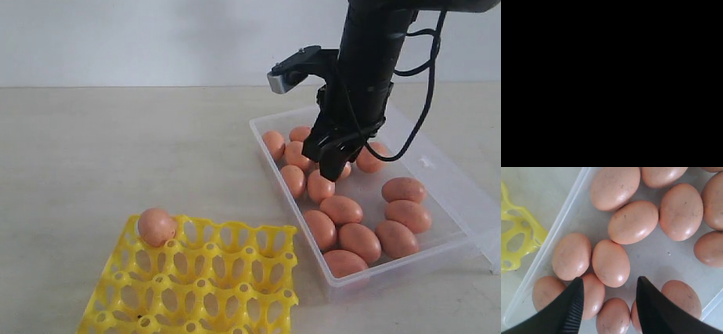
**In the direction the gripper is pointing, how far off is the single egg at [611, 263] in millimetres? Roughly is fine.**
To be level with the single egg at [611, 263], the gripper must still advance 55 millimeters.

